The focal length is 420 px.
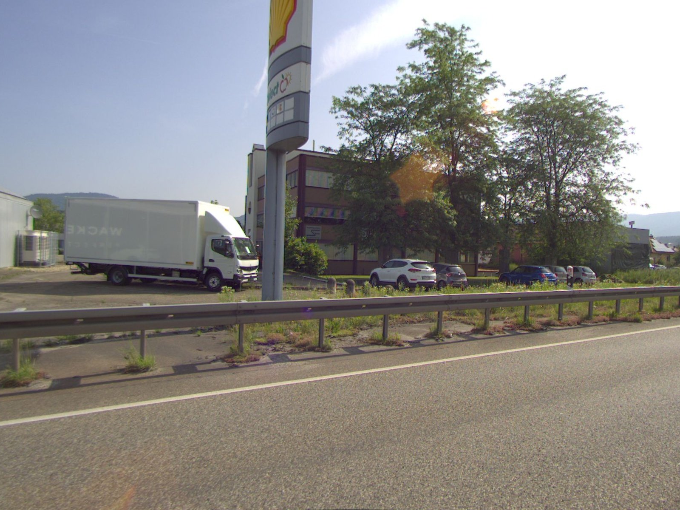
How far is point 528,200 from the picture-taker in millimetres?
34870

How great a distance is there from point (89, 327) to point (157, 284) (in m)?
12.7

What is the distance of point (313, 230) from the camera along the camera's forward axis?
119ft

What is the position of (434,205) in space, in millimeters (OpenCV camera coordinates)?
(6382, -3167, 28015)

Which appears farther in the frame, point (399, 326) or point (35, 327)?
point (399, 326)

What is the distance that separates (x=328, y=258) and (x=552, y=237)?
19691 mm

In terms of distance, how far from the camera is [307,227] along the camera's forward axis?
119 feet

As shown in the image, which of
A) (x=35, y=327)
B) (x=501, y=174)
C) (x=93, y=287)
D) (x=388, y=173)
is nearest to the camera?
(x=35, y=327)

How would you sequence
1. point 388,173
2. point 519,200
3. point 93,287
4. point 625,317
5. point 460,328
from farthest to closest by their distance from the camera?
1. point 519,200
2. point 388,173
3. point 93,287
4. point 625,317
5. point 460,328

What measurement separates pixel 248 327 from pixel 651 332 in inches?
327

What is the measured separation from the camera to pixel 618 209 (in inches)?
1332

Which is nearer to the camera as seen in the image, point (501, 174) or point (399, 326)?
point (399, 326)

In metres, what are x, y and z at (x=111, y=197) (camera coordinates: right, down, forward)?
(-9.29, -2.23, 17.33)

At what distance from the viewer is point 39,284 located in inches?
627

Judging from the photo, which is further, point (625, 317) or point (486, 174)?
point (486, 174)

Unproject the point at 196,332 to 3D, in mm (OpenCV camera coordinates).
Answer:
(-2717, 1400, 8009)

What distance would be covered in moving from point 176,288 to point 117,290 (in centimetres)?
194

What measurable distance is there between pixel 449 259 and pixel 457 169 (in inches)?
261

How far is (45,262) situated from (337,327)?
25581mm

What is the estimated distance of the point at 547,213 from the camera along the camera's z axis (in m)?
33.9

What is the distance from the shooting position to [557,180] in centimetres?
3740

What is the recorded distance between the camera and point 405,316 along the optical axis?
394 inches

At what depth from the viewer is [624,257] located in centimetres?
4242
